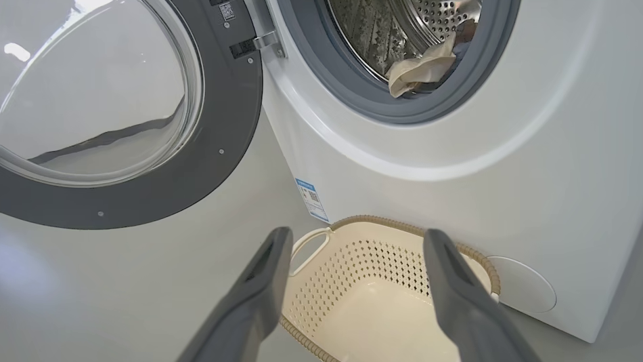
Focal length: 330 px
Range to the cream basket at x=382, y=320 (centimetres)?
Its depth is about 51.8 centimetres.

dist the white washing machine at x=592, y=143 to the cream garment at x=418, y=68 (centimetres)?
I get 24.5 centimetres.

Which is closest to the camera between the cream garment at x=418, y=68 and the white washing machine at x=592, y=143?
The white washing machine is nearer.

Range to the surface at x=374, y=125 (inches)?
Close to 18.4 inches.

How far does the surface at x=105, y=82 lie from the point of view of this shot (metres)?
Somewhere near 0.447 metres.

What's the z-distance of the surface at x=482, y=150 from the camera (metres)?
Estimated at 0.351 metres.

